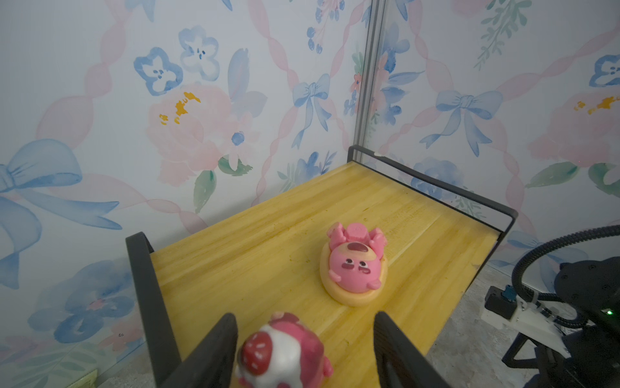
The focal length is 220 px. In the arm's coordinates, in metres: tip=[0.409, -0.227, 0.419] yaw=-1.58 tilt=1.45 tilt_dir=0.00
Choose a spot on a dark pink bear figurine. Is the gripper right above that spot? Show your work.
Dark pink bear figurine: pixel (281, 357)
Spot straight below the gripper: (305, 381)
Error right in the picture ≈ -0.009 m
Error up in the picture ≈ -0.012 m (as if seen from straight overhead; perspective puts the point's pixel above the landing spot)
Picture right, in the arm's axes = (cos(yaw), sin(yaw)) = (cos(-1.58), sin(-1.58)) = (-0.009, -1.000)
Picture up, in the arm's axes = (-sin(yaw), cos(yaw)) = (1.000, -0.009)
Move = error right * picture right + error up * picture up = -0.009 * (-0.009, -1.000) + (-0.012) * (1.000, -0.009) = (-0.012, 0.009) m
Goal = tip + move = (0.409, -0.227) + (-0.012, 0.009) = (0.397, -0.218) m
Distance to move = sqrt((-0.012)^2 + 0.009^2) = 0.015 m
Lined up (within 0.02 m)? 0.015 < 0.02, so yes
